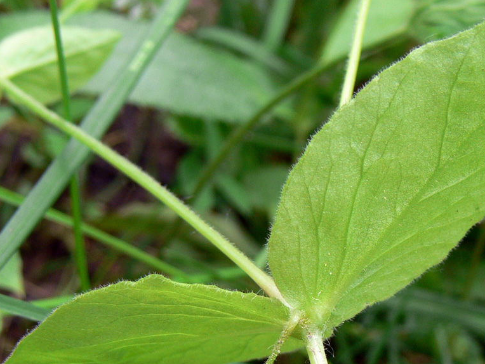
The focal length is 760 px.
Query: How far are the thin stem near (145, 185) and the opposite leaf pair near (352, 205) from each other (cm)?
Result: 2.9 centimetres
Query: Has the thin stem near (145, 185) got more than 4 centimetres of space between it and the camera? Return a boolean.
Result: true
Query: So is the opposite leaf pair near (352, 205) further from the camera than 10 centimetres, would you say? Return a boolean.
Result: false
